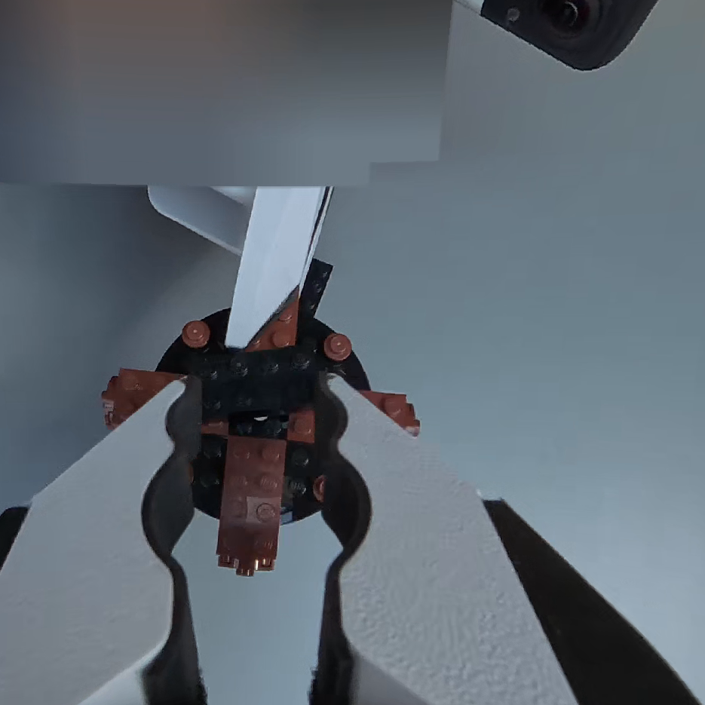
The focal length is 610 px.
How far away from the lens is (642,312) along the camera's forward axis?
1.036ft

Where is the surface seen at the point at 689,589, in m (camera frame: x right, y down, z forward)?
(0.146, 0.108, 0.281)

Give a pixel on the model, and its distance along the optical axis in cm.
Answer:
(251, 430), 15.8 cm

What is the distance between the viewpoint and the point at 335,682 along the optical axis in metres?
0.07

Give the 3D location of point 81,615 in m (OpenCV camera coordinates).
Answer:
(-0.034, 0.033, 0.068)

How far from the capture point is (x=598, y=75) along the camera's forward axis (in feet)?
1.14

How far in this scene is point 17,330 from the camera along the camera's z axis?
0.822 feet

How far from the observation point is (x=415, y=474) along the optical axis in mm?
101

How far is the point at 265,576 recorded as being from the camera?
244 millimetres

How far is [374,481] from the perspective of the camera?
9.8 centimetres

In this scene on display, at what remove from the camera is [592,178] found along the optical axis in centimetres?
33.1
